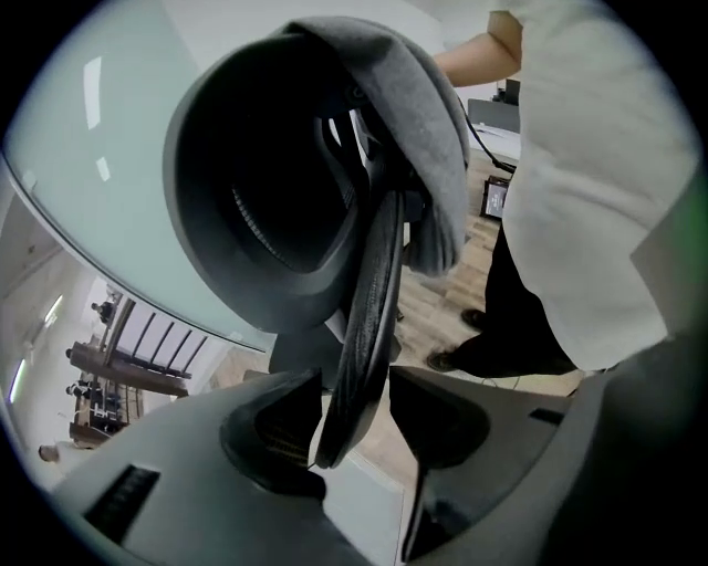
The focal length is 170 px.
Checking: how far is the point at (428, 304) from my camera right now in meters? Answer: 1.22
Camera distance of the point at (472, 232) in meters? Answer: 1.48
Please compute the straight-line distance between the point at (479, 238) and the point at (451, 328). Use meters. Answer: 1.03
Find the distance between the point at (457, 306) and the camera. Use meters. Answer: 1.14
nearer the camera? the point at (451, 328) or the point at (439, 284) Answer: point at (451, 328)
